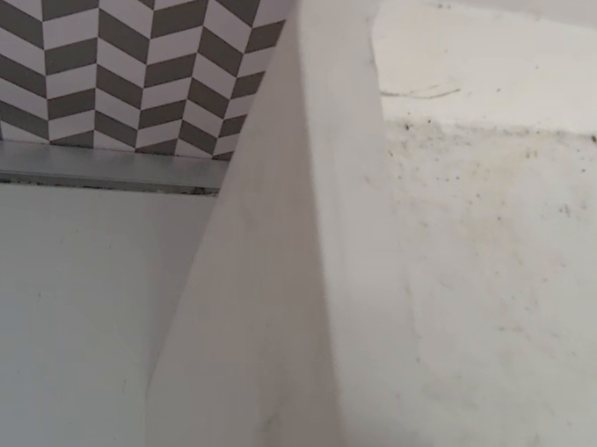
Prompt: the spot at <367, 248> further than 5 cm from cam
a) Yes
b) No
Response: a

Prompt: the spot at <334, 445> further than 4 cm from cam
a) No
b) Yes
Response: b

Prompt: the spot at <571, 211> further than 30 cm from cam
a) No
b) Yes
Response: a

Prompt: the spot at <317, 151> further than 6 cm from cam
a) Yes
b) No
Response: a

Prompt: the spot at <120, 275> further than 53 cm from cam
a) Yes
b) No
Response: b

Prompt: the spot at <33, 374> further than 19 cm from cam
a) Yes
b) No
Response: a

